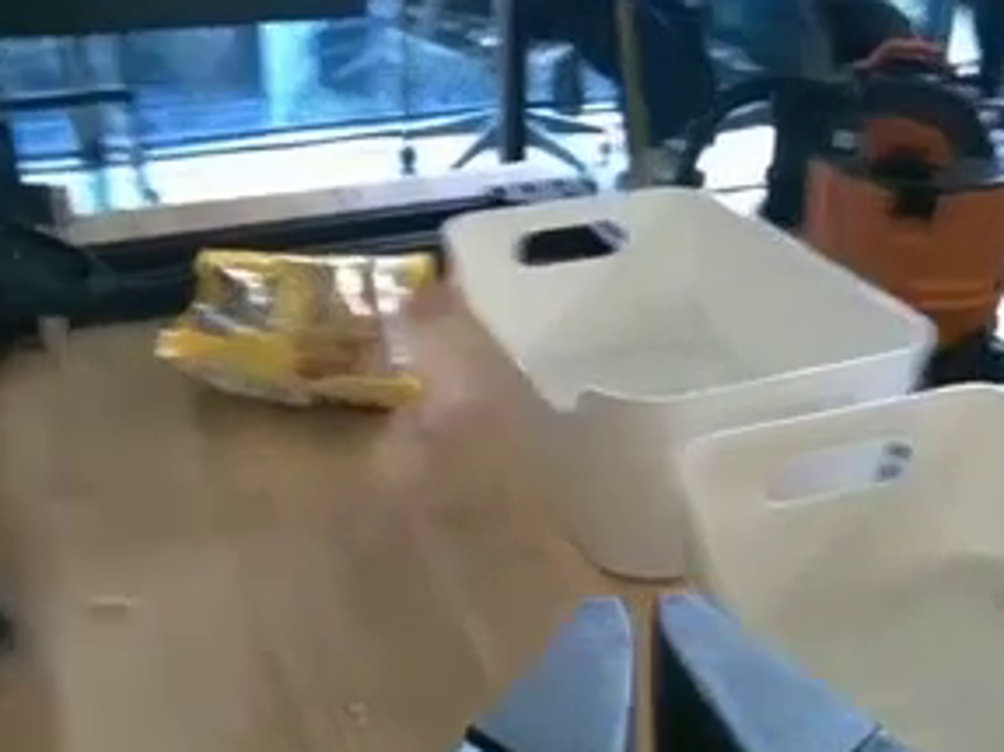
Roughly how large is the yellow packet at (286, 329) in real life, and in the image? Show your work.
Physical size ≈ 10.4 cm
Endpoints: (169, 327), (397, 332)
Apparent size = sqrt((397 - 169)^2 + (332 - 327)^2) = 228 px
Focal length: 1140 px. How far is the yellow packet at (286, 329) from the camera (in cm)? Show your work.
Depth = focal length * physical size / apparent size = 1140 * 10.4 / 228 = 52.0 cm
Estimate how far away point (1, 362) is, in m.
0.575
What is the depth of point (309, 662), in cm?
38.7
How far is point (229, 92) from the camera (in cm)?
335.8
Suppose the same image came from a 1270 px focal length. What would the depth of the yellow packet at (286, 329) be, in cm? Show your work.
Depth = focal length * physical size / apparent size = 1270 * 10.4 / 228 = 57.9 cm
